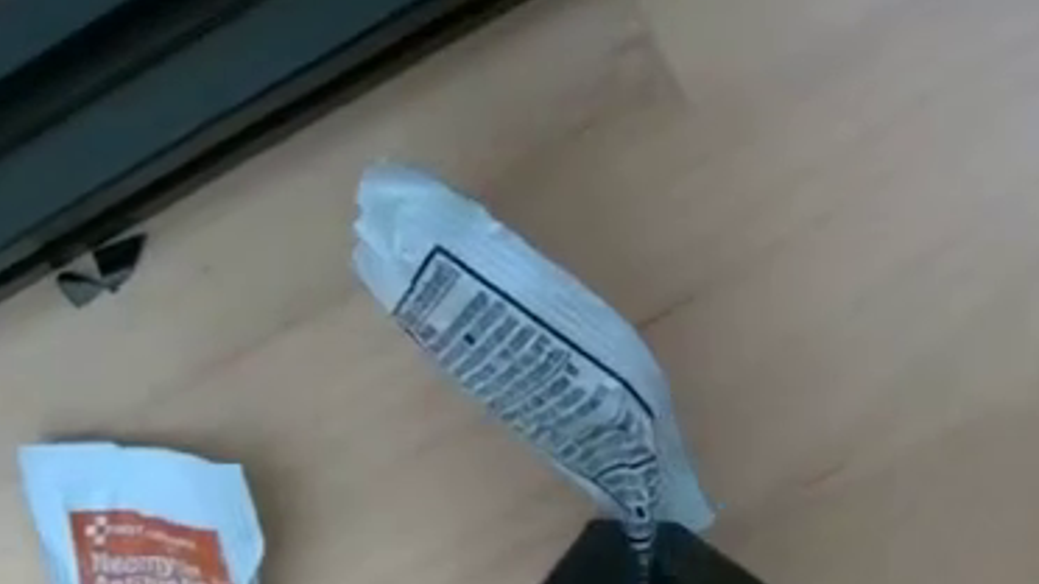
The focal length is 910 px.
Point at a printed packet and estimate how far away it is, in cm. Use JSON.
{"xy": [627, 490], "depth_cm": 10.4}
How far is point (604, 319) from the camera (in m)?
0.101
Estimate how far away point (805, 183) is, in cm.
9.9
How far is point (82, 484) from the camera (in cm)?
11.1
